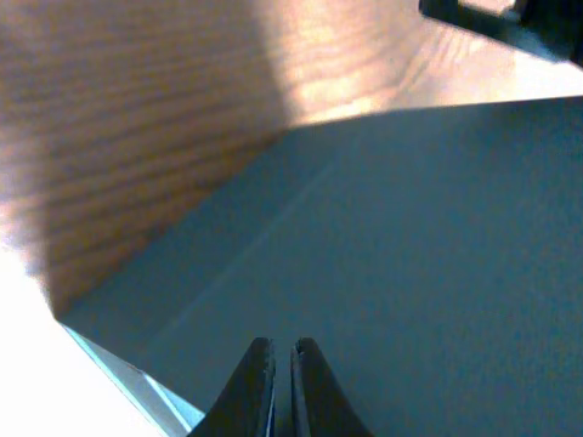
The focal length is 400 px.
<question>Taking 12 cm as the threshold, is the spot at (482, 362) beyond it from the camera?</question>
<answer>No</answer>
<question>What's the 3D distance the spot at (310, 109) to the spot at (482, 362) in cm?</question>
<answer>26.7</answer>
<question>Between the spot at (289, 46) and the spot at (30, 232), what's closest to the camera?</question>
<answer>spot at (30, 232)</answer>
